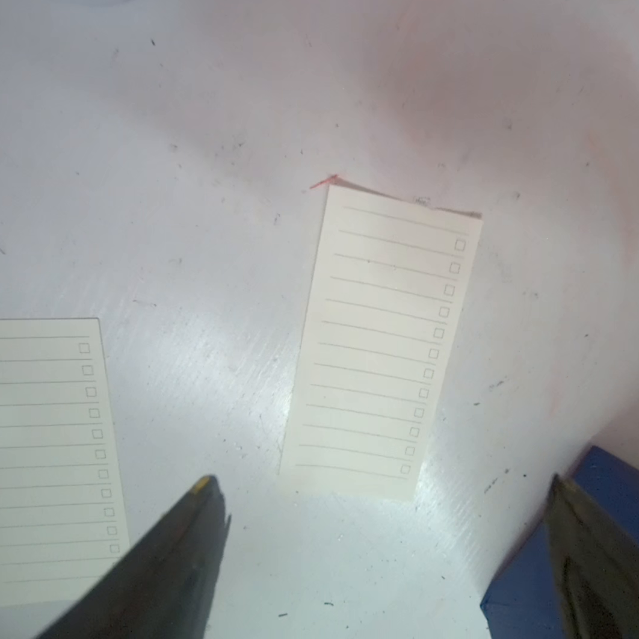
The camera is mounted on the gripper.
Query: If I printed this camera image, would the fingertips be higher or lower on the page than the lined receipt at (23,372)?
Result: Lower
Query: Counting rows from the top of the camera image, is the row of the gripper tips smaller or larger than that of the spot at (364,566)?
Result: Smaller
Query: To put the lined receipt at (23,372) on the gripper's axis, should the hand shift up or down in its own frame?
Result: Down
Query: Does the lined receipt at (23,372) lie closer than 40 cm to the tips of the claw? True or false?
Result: True
